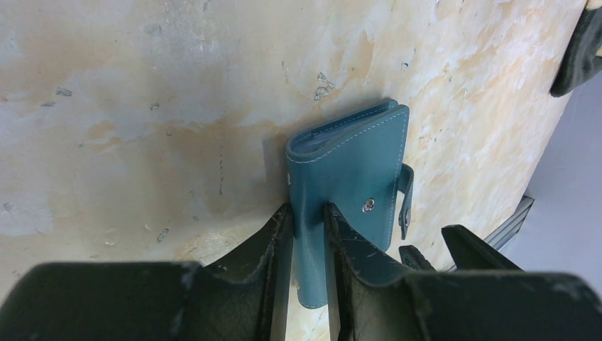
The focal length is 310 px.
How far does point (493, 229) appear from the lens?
472 millimetres

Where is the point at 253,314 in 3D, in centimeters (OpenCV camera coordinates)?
(-1.2, 3.4, 7.2)

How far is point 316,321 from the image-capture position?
22.6cm

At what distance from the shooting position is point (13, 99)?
0.07 metres

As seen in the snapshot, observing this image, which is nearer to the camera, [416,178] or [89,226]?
[89,226]

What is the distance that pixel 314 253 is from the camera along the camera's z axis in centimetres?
15.6

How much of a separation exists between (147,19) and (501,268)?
0.17 metres

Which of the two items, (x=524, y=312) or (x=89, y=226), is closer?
(x=524, y=312)

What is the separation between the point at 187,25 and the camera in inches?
3.57

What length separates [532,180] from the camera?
56.1 cm

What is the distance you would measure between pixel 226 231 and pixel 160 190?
37mm

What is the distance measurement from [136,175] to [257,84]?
0.05 m

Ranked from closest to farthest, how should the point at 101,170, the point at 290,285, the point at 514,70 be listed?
the point at 101,170
the point at 290,285
the point at 514,70

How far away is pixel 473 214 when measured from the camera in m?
0.37

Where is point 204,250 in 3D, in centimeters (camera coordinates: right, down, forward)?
(-4.3, 3.4, 13.1)

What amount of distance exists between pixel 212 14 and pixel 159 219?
7.3 cm

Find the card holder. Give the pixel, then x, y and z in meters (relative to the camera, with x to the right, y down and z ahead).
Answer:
(349, 166), at (0.020, -0.002, 0.143)

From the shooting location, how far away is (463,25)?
182mm
